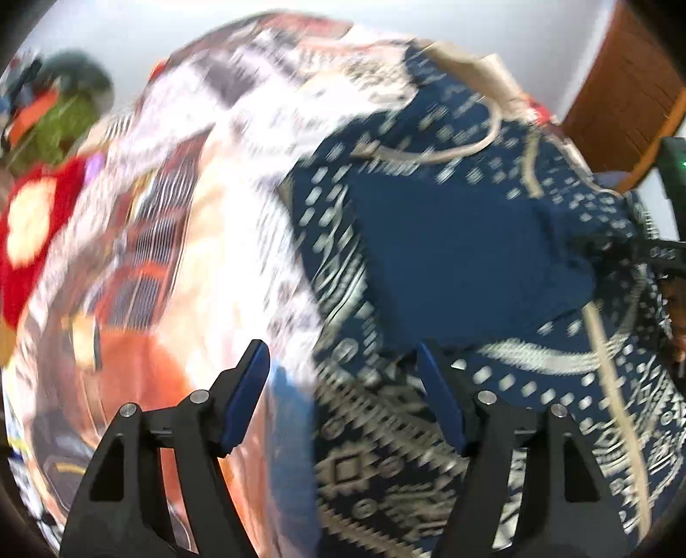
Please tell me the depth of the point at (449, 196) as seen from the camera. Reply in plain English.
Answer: The point at (449, 196) sits about 19.6 centimetres away.
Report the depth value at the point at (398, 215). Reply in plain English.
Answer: 18.9 centimetres from the camera.
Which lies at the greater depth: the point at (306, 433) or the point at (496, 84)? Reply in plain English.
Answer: The farther one is the point at (496, 84).
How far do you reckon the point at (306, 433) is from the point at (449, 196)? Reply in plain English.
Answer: approx 20.2 centimetres
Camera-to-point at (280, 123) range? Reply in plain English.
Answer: Estimated at 21.3 centimetres.
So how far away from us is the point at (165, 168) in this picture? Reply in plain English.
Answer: The camera is 21.5 centimetres from the point at (165, 168).
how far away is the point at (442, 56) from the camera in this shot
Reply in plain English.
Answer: Approximately 24.8 centimetres.
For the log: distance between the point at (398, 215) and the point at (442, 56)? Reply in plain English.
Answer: Looks like 27.8 centimetres.
